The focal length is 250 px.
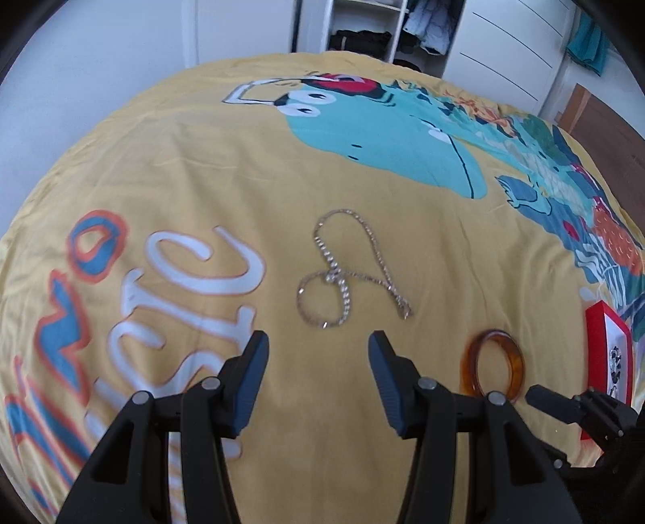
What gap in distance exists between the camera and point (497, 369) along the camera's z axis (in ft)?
0.537

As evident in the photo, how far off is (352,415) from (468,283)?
15.7cm

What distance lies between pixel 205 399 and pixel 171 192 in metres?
0.222

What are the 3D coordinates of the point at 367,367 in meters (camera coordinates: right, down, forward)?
(0.033, 0.066, 0.160)

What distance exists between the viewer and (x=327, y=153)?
27.5 cm

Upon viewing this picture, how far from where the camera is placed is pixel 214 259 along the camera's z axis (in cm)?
18.2

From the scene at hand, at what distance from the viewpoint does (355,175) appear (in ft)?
0.844

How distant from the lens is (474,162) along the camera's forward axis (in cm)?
33.5

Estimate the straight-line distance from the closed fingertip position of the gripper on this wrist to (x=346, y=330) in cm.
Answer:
4.7

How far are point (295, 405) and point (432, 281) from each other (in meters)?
0.149

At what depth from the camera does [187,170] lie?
0.752ft

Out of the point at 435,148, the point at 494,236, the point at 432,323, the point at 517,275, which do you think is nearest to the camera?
the point at 432,323

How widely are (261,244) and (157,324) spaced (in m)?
0.104

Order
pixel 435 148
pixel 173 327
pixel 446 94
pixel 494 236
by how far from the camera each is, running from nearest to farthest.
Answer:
pixel 173 327, pixel 494 236, pixel 435 148, pixel 446 94

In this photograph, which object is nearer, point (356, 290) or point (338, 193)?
point (356, 290)

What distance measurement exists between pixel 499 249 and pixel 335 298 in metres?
0.208

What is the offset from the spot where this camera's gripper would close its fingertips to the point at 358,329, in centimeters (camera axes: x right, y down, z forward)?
(2.8, 0.7, 4.4)

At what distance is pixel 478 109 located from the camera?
0.585m

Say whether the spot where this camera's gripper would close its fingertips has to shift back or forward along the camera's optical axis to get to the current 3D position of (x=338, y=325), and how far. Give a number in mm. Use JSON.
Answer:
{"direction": "forward", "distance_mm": 44}

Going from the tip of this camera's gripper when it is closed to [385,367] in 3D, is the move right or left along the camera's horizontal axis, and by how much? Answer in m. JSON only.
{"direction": "right", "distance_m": 0.026}

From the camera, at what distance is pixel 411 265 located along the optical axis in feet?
0.674

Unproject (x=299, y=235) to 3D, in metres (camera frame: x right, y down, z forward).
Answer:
(-0.017, -0.031, 0.209)

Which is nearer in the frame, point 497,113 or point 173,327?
point 173,327

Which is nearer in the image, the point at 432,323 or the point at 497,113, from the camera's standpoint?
the point at 432,323

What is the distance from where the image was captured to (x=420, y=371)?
16.1 cm

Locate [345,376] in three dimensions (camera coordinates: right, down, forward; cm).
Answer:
(1.7, 7.0, 15.5)

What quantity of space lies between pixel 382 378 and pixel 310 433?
0.077 meters
